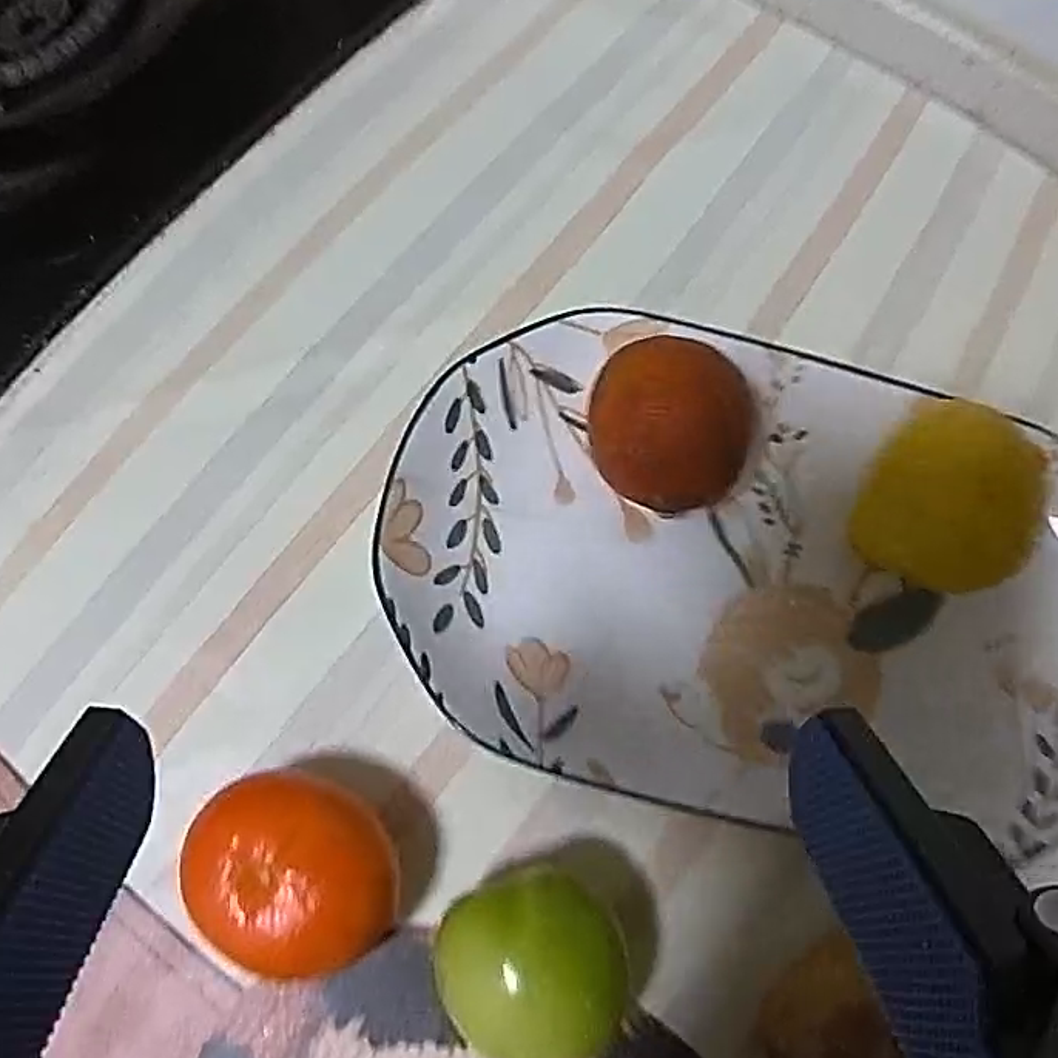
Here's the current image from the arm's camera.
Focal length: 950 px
Suppose the image is rotated so its right edge becomes the top edge. Would the yellow fruit located at (950, 494) be above or below the green fruit located at (531, 967)? Return JSON.
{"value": "above"}

From the camera's view, which side of the brown-orange fruit located at (673, 423) should I push, left or right, to slide it toward the yellow fruit located at (950, 494)? Return JSON.
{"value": "left"}

